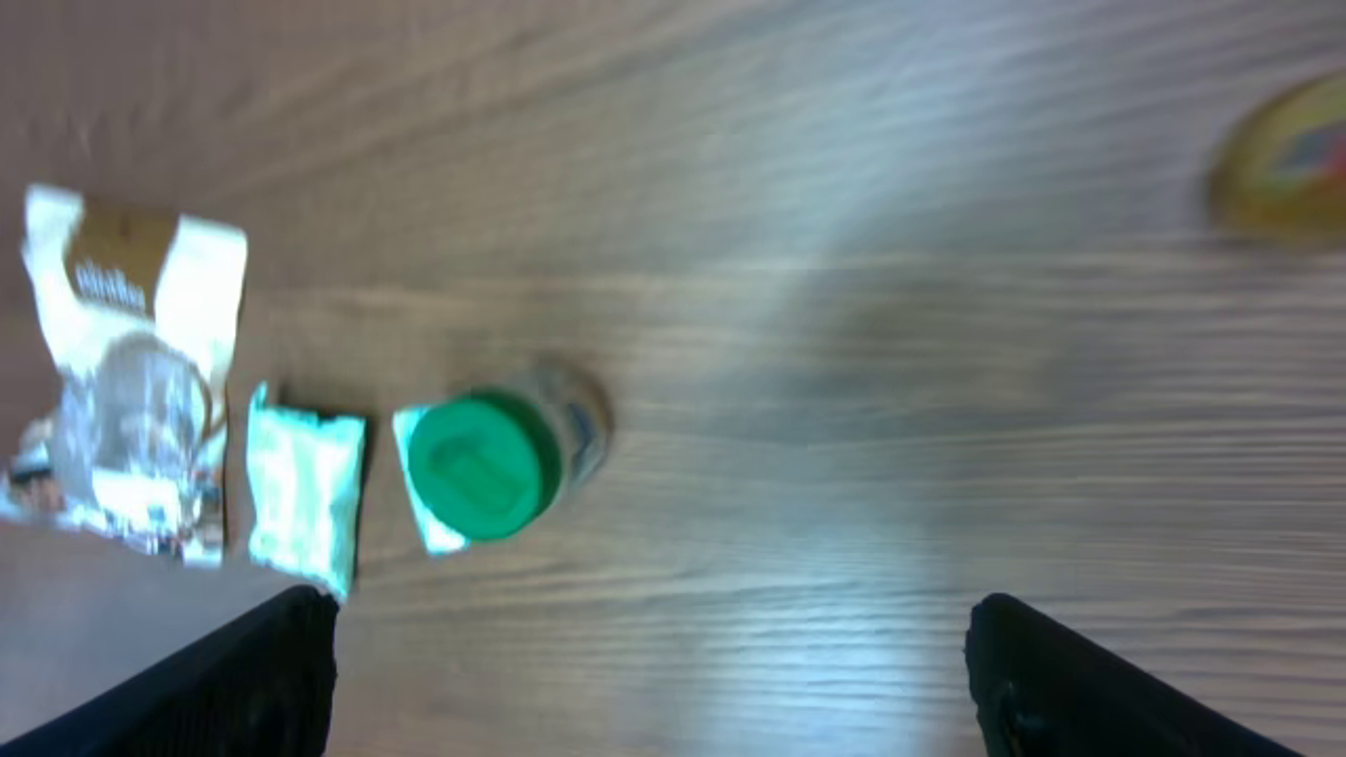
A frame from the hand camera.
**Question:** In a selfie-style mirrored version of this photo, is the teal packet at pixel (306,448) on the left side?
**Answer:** no

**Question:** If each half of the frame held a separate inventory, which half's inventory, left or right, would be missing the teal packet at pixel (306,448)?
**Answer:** right

